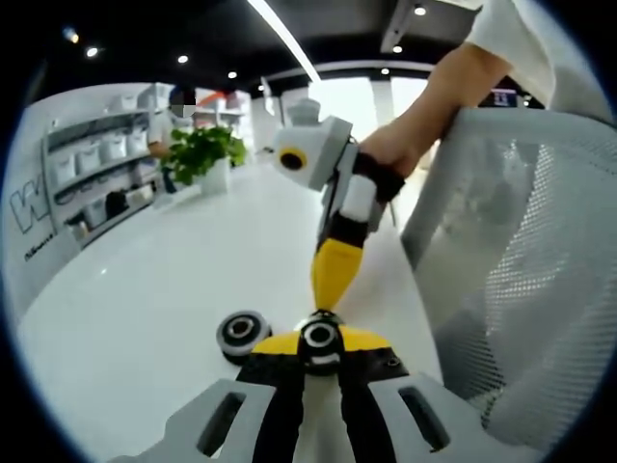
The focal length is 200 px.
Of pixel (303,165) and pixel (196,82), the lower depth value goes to pixel (303,165).
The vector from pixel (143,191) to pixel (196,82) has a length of 8 ft.
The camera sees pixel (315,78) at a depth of 13 ft.
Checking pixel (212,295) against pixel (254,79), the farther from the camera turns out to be pixel (254,79).
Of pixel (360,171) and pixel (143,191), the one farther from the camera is pixel (143,191).
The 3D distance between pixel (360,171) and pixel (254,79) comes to 17 ft.
